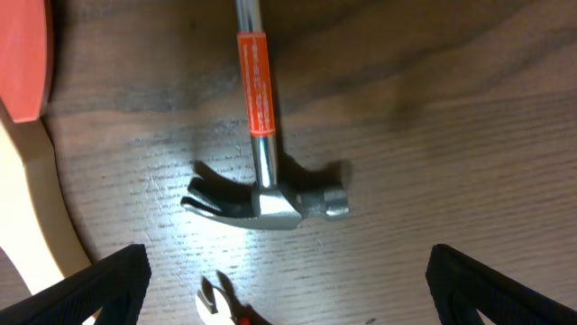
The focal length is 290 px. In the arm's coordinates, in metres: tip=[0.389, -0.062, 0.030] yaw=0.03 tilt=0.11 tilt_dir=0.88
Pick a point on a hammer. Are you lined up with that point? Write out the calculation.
Hammer: at (279, 207)
Spot straight below the gripper: (281, 222)
Error right in the picture ≈ 0.000 m
Error up in the picture ≈ 0.007 m
Picture right, in the arm's axes = (cos(yaw), sin(yaw)) = (cos(0.03), sin(0.03)) = (1.000, 0.030)
Picture up, in the arm's axes = (-sin(yaw), cos(yaw)) = (-0.030, 1.000)
Move = error right × picture right + error up × picture up = 0.000 × (1.000, 0.030) + 0.007 × (-0.030, 1.000) = (0.000, 0.007) m
Goal = tip + move = (0.389, -0.062) + (0.000, 0.007) = (0.389, -0.055) m
Distance to move = √(0.000² + 0.007²) = 0.007 m
Lined up (within 0.02 m)? 0.007 < 0.02, so yes
